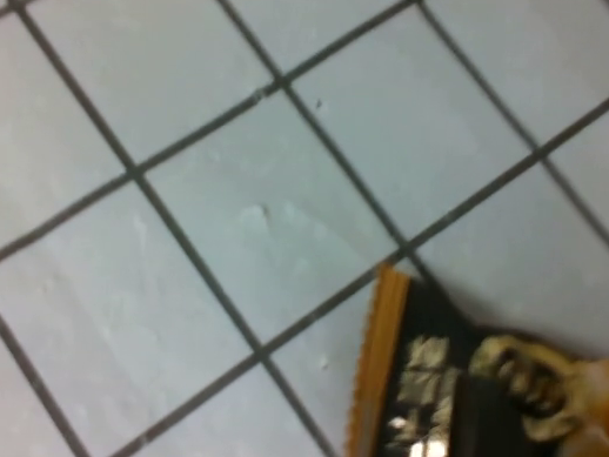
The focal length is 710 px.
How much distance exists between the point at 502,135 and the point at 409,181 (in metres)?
0.026

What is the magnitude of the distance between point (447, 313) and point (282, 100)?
0.203ft

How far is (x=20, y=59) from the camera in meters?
0.162

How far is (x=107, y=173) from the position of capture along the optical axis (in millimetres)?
158

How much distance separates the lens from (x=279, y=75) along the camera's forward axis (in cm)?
16.8

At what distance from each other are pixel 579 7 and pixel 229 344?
0.395ft

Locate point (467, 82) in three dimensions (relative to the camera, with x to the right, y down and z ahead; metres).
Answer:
(0.039, -0.035, 0.173)

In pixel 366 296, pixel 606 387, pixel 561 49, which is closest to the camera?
pixel 606 387

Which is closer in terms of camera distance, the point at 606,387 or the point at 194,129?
the point at 606,387

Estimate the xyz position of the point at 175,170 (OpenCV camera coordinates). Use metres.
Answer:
(-0.029, -0.013, 0.160)

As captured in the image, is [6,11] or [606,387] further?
[6,11]

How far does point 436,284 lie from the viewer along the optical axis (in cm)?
16.0

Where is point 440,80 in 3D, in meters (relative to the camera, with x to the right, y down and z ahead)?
(0.033, -0.036, 0.173)

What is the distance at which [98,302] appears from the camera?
151 millimetres

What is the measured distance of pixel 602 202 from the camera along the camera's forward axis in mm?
169

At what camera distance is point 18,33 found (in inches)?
6.44

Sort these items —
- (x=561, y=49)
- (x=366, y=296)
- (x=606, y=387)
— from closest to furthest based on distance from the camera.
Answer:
(x=606, y=387)
(x=366, y=296)
(x=561, y=49)

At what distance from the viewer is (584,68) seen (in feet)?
0.583

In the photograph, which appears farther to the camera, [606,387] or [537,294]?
[537,294]

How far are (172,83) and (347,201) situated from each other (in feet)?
0.160

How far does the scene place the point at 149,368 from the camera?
148 millimetres

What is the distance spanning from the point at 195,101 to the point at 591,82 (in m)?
0.096
